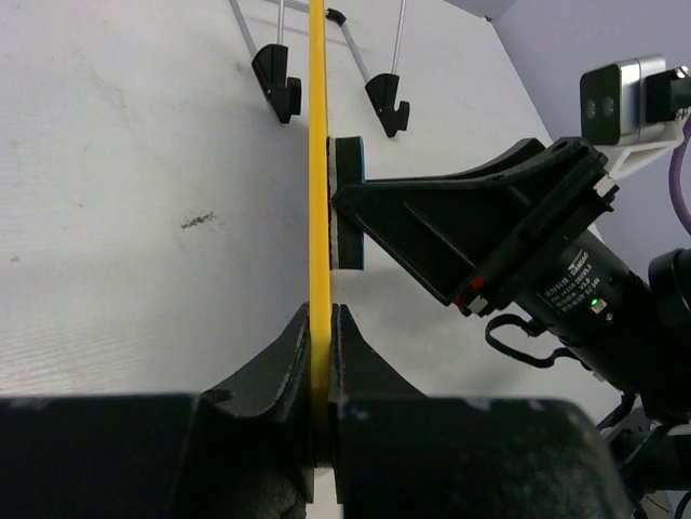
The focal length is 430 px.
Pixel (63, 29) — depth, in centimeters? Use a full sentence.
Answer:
The range from the camera to pixel (63, 29) is 30.1 centimetres.
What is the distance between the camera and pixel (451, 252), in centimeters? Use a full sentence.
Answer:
By my estimate, pixel (451, 252) is 21.9 centimetres from the camera.
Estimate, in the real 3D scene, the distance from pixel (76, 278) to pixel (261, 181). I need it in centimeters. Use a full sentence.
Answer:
Pixel (76, 278) and pixel (261, 181) are 15.8 centimetres apart.
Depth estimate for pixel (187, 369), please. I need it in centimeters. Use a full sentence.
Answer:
The z-distance from the camera to pixel (187, 369) is 26.1 centimetres.
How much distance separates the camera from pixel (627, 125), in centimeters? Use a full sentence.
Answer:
The distance between the lens and pixel (627, 125) is 21.6 centimetres.
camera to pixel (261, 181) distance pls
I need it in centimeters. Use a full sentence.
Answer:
Looking through the camera, pixel (261, 181) is about 35.2 centimetres away.
